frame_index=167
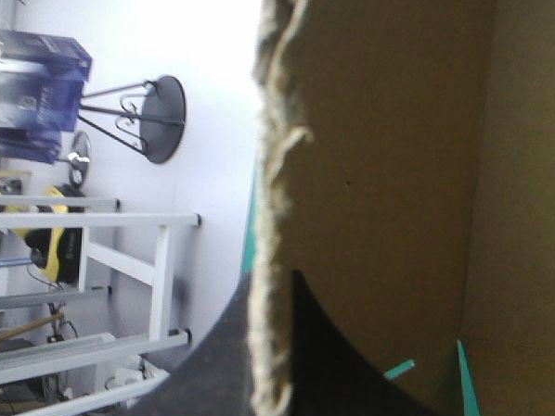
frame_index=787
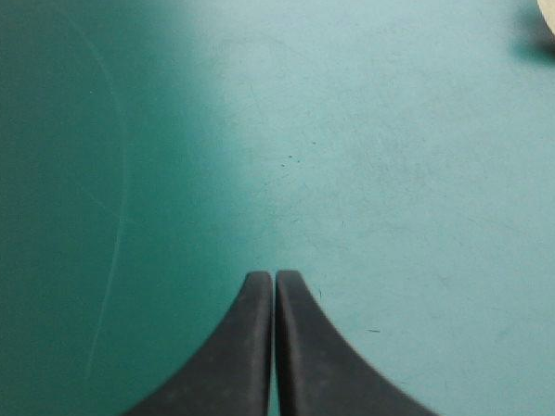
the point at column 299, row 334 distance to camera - 8.6 centimetres
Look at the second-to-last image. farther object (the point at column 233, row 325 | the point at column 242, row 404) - the point at column 233, row 325
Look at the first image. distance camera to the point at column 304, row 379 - 7.2 centimetres
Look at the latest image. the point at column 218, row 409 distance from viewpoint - 6.3 centimetres
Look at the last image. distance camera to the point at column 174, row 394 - 6.8 centimetres
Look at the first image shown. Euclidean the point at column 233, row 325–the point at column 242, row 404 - 2.6 centimetres
